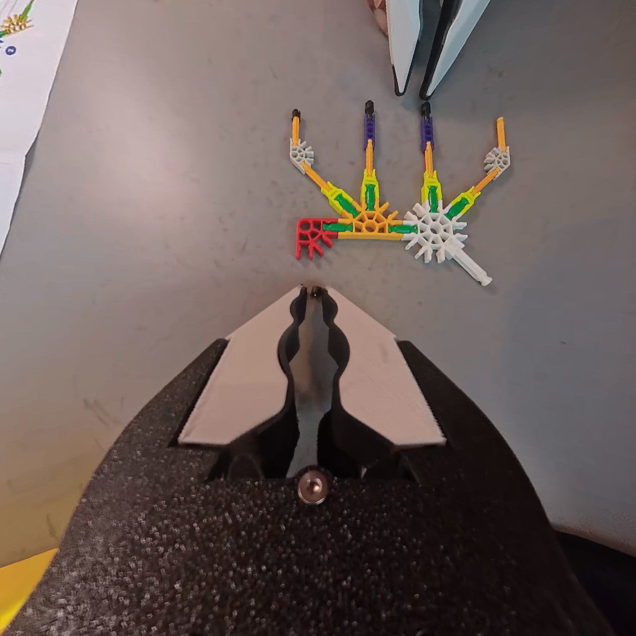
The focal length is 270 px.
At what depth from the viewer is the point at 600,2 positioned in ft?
0.610

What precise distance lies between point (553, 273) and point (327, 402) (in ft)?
0.503

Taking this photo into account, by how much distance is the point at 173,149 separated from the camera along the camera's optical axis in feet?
0.545

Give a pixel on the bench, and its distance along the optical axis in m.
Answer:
[137,240], 0.157 m

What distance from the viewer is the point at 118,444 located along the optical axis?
64 mm

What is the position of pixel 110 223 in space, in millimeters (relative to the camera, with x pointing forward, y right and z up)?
(159, -123, 56)

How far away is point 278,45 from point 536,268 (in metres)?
0.219

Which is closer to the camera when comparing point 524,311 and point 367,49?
point 524,311

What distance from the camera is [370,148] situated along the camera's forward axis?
161mm

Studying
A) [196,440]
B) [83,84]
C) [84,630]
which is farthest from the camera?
[83,84]

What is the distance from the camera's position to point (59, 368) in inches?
5.75

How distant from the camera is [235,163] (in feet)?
0.544

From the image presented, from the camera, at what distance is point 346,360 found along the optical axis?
0.322ft

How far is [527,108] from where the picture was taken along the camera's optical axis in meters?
0.174

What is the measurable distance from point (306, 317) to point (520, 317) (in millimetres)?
123

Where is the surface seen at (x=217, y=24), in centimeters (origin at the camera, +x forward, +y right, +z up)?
(17.9, -6.8, 19.7)

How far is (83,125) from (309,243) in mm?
162

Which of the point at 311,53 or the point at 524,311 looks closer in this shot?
the point at 524,311
